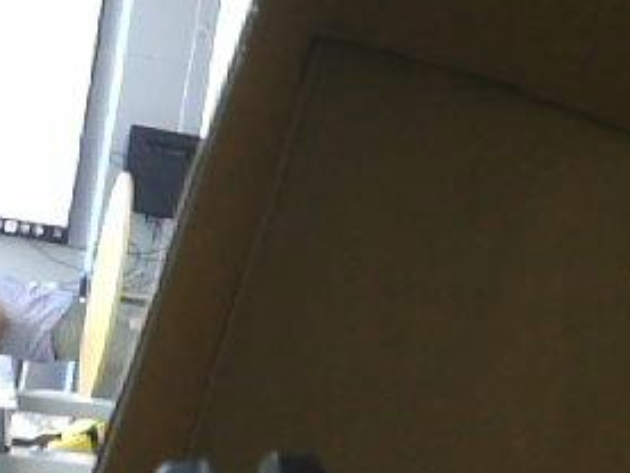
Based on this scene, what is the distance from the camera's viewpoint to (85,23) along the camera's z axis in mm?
4978

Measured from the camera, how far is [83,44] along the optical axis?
4.996 m

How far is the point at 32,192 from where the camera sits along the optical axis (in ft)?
16.574

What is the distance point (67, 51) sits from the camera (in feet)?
16.350

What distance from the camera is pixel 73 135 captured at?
5056mm

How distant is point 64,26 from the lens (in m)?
4.962
